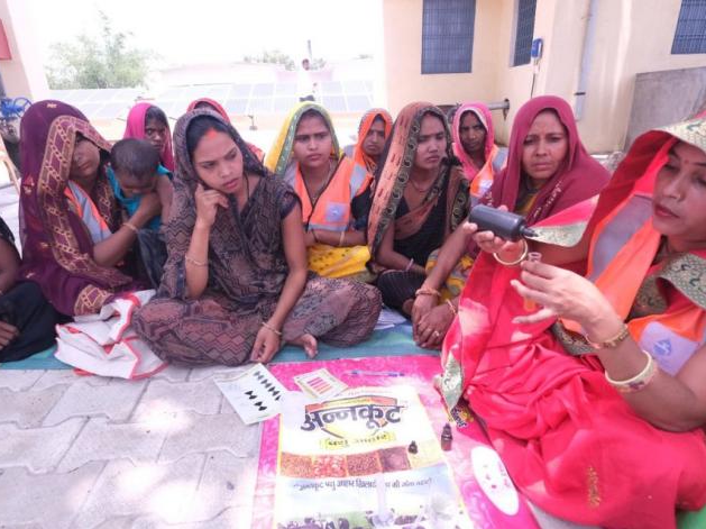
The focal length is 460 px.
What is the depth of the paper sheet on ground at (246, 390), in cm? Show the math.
Edges: (238, 371), (272, 417)
Real size ≈ 24.9 cm
Apparent size = sqrt((272 - 238)^2 + (417 - 371)^2) = 57 px
Distance = focal length * real size / apparent size = 460 * 24.9 / 57 = 200.9 cm
